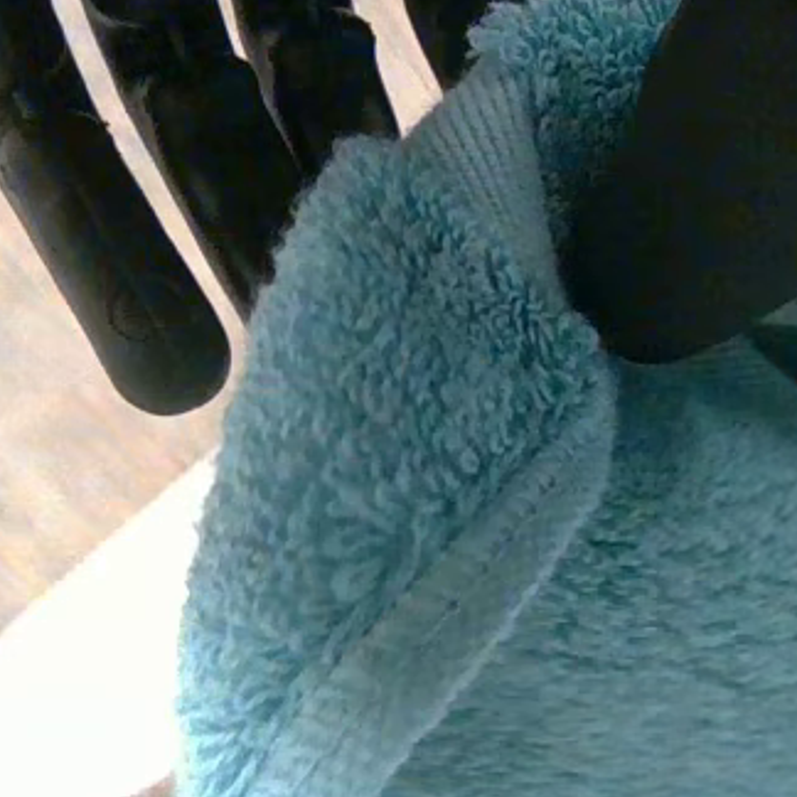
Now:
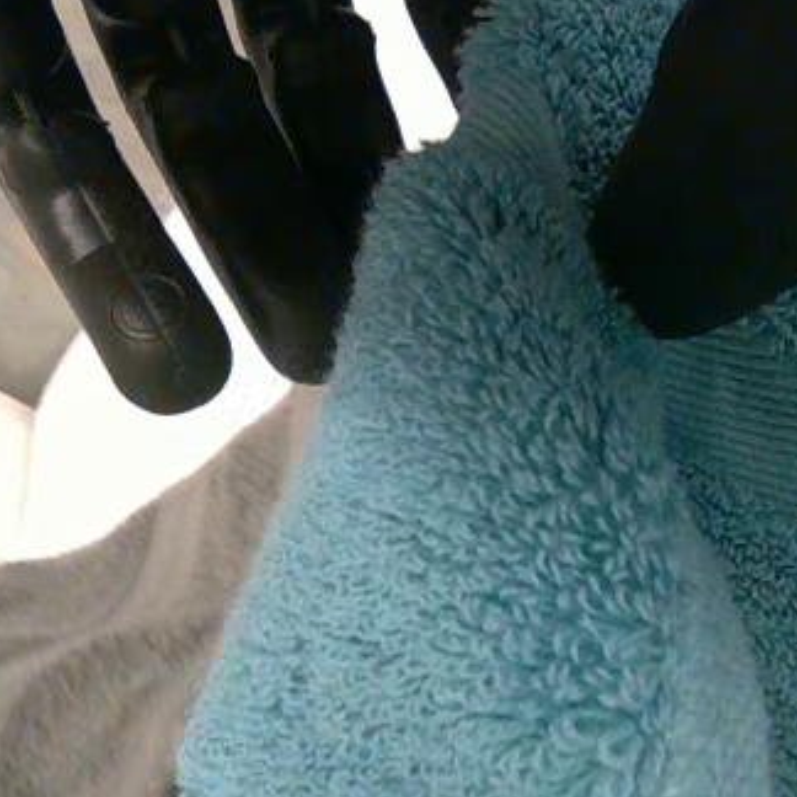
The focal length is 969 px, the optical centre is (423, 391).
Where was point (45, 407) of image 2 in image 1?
out of view
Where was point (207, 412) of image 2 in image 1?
[149, 732]
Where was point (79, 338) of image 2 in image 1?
[23, 624]
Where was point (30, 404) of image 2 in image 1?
out of view
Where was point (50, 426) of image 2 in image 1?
out of view
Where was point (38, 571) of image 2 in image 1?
out of view
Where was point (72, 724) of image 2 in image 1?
out of view
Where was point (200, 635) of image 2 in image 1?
out of view
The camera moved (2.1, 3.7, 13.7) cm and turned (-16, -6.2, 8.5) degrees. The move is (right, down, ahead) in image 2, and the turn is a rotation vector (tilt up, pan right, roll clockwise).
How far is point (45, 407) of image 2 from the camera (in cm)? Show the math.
In image 1: out of view, so can't triangulate
Estimated depth ≈ 62.2 cm
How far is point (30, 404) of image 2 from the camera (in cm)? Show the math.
In image 1: out of view, so can't triangulate
Estimated depth ≈ 65.2 cm
